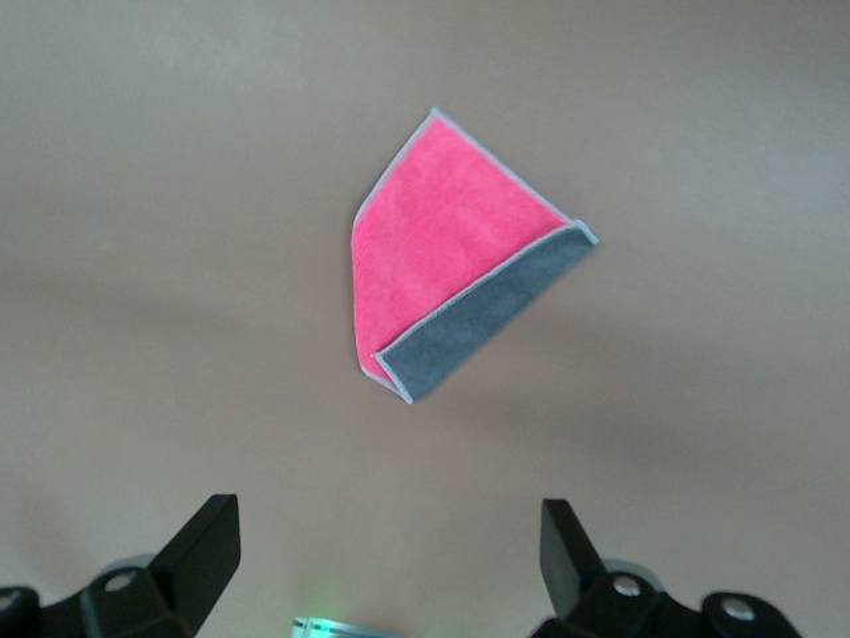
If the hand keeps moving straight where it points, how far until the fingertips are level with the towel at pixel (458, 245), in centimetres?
34.3cm

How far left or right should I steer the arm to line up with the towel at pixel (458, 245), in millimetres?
43mm to the right

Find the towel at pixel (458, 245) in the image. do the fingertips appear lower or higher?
lower

